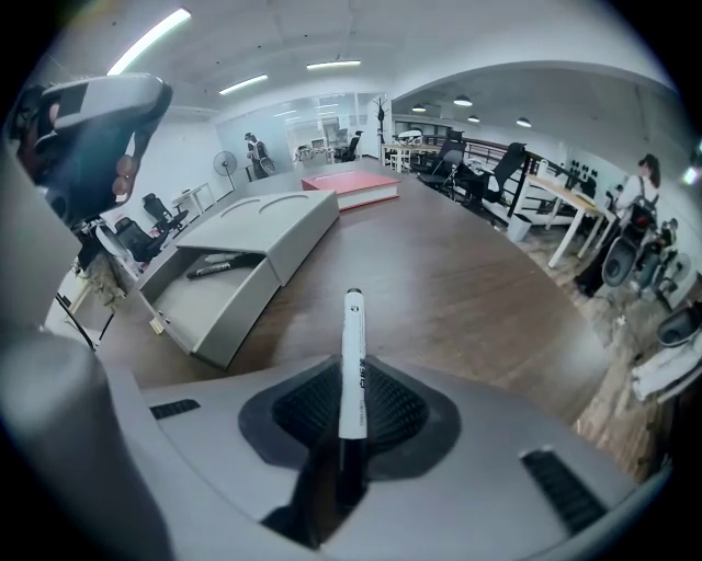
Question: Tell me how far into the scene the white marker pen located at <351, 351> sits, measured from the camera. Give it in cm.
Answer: 10.0 cm

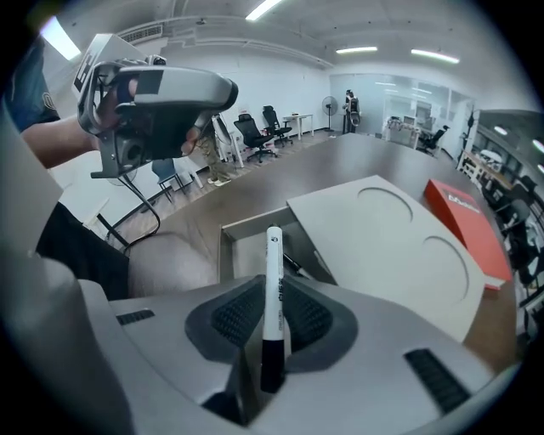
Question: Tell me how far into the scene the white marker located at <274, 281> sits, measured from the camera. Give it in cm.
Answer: 9.7 cm

